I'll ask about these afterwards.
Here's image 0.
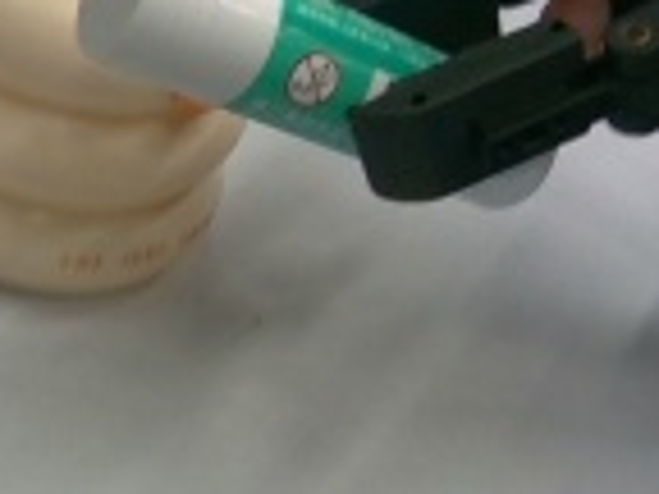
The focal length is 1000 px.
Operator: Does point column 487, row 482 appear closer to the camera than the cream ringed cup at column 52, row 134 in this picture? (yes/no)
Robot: No
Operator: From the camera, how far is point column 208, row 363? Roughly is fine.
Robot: 28 centimetres
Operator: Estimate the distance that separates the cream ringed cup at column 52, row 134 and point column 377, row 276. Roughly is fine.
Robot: 13 centimetres
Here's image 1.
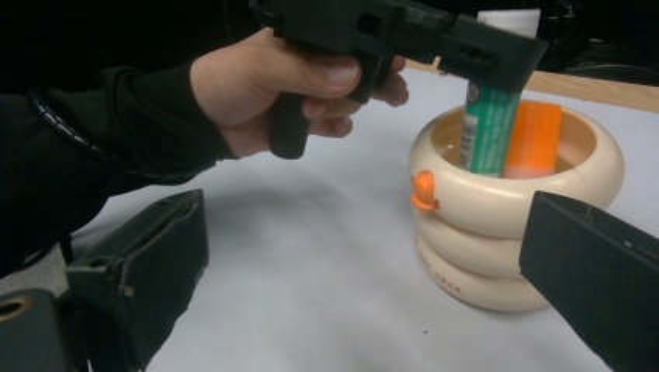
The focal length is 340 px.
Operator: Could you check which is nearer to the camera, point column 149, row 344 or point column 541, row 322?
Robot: Point column 149, row 344
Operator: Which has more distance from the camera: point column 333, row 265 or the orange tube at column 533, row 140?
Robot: Point column 333, row 265
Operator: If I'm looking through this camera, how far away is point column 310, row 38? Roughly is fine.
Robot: 15 centimetres
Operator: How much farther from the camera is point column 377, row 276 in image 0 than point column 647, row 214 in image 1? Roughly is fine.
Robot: 10 centimetres
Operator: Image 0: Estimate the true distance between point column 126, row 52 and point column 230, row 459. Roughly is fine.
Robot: 14 centimetres
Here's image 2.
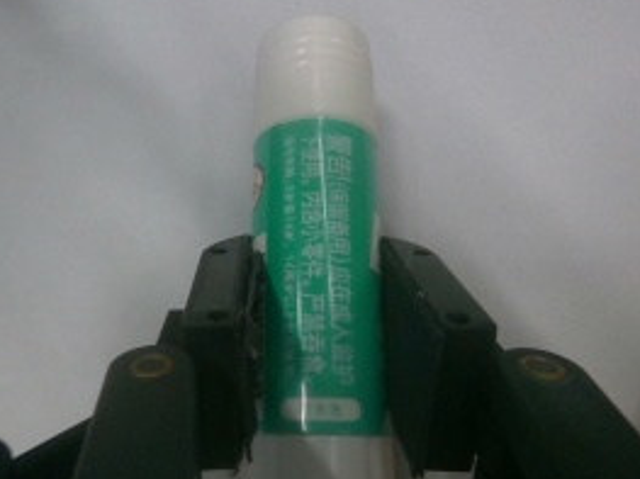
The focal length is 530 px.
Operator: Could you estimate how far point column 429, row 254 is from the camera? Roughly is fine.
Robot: 9 centimetres
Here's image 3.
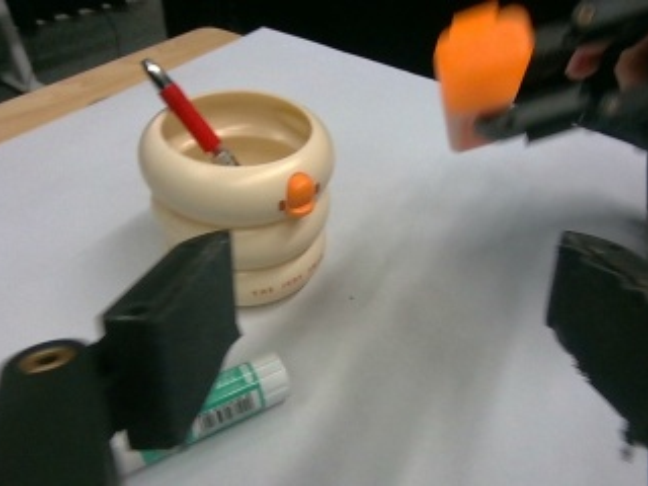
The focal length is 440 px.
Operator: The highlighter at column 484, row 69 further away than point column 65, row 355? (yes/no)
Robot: Yes
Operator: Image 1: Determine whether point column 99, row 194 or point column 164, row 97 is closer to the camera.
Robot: Point column 164, row 97
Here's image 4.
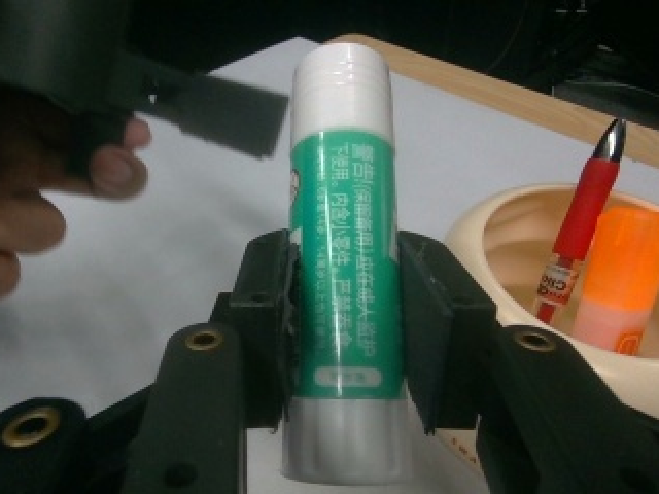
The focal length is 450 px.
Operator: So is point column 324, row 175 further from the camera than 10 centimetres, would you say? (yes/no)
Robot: No
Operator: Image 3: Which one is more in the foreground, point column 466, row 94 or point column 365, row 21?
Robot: Point column 466, row 94
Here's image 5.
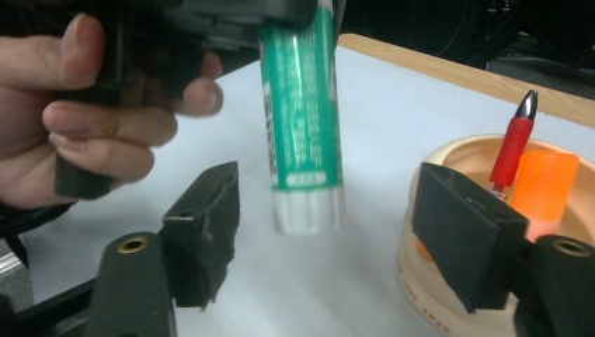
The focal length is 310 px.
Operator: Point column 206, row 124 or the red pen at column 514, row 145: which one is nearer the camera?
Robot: The red pen at column 514, row 145
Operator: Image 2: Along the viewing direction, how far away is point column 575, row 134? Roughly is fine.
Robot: 15 centimetres
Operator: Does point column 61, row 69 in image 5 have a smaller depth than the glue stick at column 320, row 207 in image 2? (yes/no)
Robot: No
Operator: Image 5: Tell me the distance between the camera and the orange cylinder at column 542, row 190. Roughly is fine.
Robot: 16 centimetres
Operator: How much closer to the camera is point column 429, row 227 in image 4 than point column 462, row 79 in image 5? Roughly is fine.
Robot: 13 centimetres
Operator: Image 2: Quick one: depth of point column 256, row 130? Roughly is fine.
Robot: 9 centimetres
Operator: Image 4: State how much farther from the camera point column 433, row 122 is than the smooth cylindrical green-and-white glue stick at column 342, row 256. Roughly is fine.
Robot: 33 centimetres
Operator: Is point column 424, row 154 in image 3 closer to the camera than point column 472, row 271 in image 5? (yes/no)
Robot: No
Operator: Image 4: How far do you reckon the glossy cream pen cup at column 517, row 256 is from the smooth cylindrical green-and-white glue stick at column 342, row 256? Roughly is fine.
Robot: 16 centimetres
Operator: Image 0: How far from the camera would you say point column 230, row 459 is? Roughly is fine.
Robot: 26 centimetres
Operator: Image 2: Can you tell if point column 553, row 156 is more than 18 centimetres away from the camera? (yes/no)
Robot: No
